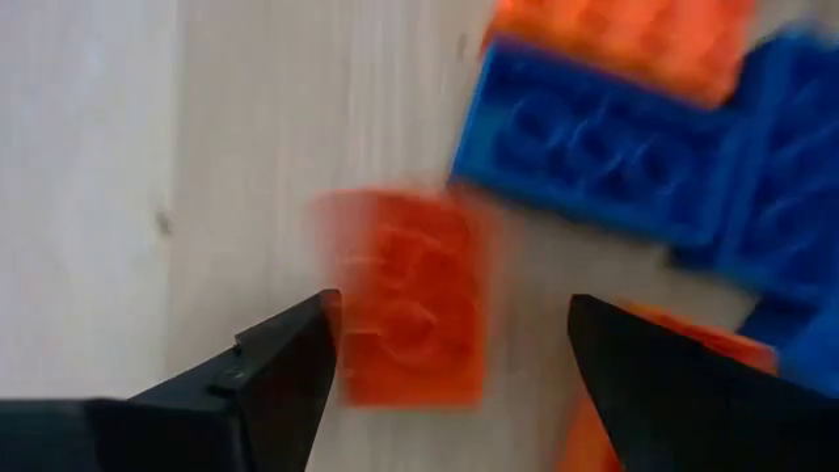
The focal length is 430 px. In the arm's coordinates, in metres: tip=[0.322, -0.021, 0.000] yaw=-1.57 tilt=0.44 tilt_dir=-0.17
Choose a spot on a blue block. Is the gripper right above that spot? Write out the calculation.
Blue block: at (597, 156)
Spot straight below the gripper: (462, 314)
Gap right in the image: about 0.031 m
Gap up in the image: about 0.038 m
Image right, in the arm's axes = (cos(yaw), sin(yaw)) = (cos(-1.57), sin(-1.57)) = (0.001, -1.000)
Image up, in the arm's axes = (-sin(yaw), cos(yaw)) = (1.000, 0.001)
Move = gap right * image right + gap up * image up = 0.031 * (0.001, -1.000) + 0.038 * (1.000, 0.001) = (0.038, -0.031) m
Target = tip + move = (0.322, -0.021) + (0.038, -0.031) = (0.360, -0.052) m
Distance to move = sqrt(0.038^2 + (-0.031)^2) = 0.049 m
Lined up (within 0.02 m)? 0.049 >= 0.02, so no
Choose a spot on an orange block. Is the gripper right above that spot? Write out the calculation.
Orange block: at (409, 300)
Spot straight below the gripper: (462, 314)
Gap right in the image: about -0.014 m
Gap up in the image: about 0.003 m
Image right, in the arm's axes = (cos(yaw), sin(yaw)) = (cos(-1.57), sin(-1.57)) = (0.001, -1.000)
Image up, in the arm's axes = (-sin(yaw), cos(yaw)) = (1.000, 0.001)
Move = gap right * image right + gap up * image up = -0.014 * (0.001, -1.000) + 0.003 * (1.000, 0.001) = (0.003, 0.014) m
Target = tip + move = (0.322, -0.021) + (0.003, 0.014) = (0.325, -0.007) m
Distance to move = sqrt(0.003^2 + 0.014^2) = 0.014 m
Lined up (within 0.02 m)? 0.014 < 0.02, so yes
